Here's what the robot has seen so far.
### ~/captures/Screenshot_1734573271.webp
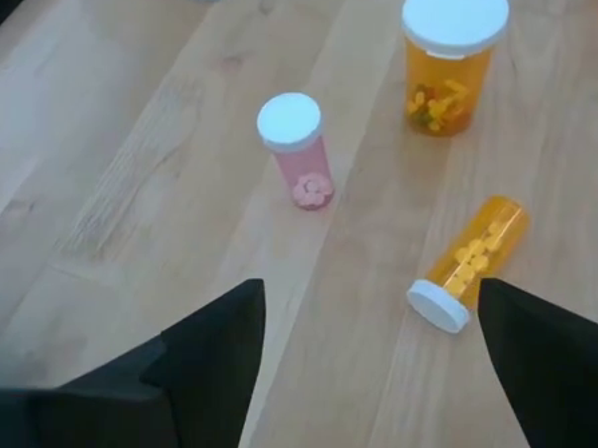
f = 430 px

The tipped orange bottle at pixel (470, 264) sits 18.2 centimetres from the camera.
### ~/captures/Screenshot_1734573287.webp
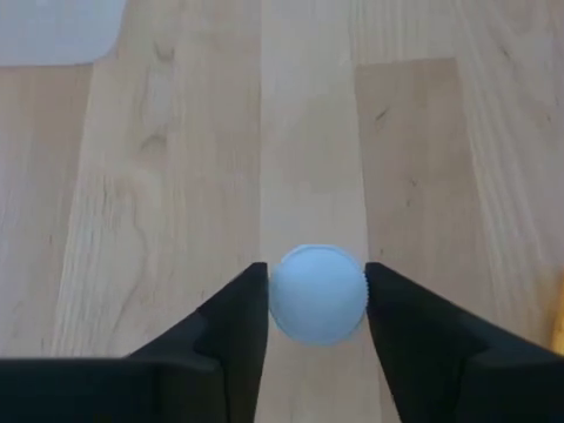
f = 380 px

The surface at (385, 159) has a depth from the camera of 17.0 centimetres.
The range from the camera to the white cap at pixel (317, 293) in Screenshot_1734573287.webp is 9.9 centimetres.
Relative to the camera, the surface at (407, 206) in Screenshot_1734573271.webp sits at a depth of 21.5 centimetres.
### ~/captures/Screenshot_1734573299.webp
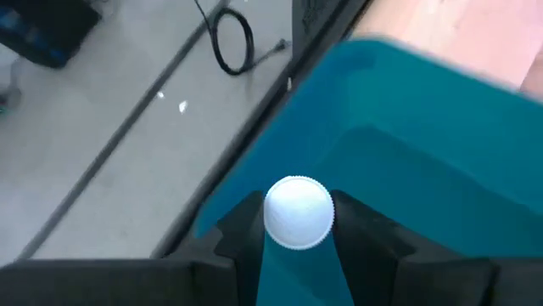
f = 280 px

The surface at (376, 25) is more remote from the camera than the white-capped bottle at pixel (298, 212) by 10.1 centimetres.
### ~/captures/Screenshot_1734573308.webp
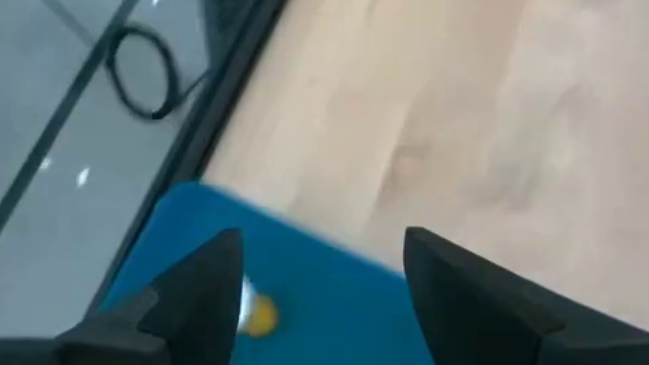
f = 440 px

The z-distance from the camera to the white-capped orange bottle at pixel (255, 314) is 20.2 centimetres.
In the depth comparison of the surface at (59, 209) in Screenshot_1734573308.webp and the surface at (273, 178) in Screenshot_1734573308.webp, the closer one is the surface at (273, 178) in Screenshot_1734573308.webp.
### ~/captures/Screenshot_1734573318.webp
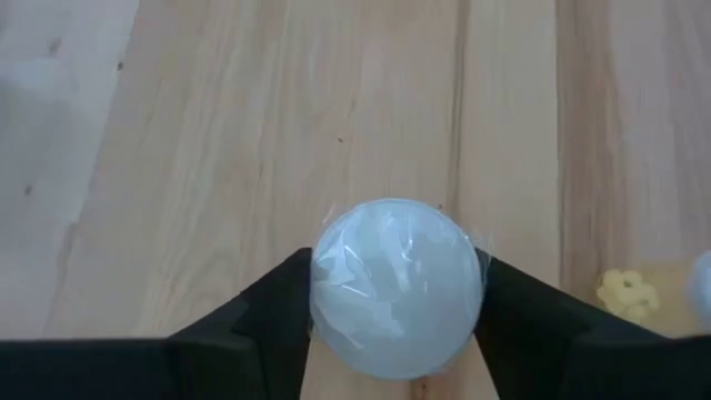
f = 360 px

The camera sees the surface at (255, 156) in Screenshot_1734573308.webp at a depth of 27.9 centimetres.
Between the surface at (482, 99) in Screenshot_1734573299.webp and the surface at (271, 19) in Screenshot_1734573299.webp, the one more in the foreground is the surface at (482, 99) in Screenshot_1734573299.webp.
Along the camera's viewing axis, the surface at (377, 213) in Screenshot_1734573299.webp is 8.2 centimetres out.
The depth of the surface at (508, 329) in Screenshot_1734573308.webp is 6.8 centimetres.
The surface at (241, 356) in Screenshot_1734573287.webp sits 7.1 centimetres from the camera.
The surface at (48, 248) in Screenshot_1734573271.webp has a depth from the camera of 24.5 centimetres.
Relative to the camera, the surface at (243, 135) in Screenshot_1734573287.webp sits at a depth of 18.3 centimetres.
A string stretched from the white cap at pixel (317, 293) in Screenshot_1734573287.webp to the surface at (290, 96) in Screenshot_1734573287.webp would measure 11.6 centimetres.
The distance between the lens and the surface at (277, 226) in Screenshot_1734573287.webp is 16.8 centimetres.
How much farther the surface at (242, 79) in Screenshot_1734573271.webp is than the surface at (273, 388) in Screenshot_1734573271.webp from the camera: 8.6 centimetres.
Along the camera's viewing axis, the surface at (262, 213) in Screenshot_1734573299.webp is 9.2 centimetres out.
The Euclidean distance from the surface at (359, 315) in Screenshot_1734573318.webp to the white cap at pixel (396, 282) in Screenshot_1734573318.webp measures 1.2 centimetres.
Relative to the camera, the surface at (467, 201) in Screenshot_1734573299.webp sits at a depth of 14.8 centimetres.
